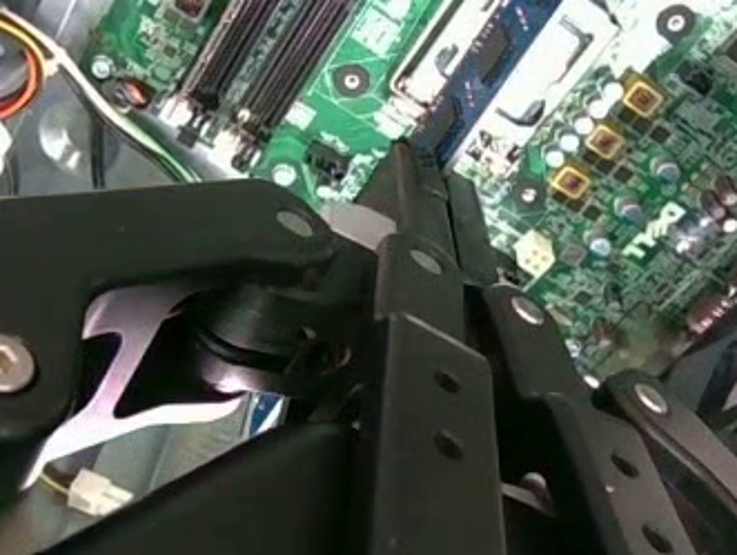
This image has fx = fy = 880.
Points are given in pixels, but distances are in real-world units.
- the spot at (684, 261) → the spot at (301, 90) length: 6.0 in.
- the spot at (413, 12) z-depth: 11.1 in.
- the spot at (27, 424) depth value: 2.7 in.
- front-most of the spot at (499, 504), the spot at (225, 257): The spot at (499, 504).
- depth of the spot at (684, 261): 12.9 in.
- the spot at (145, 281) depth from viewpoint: 3.6 in.
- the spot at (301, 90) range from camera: 11.5 in.
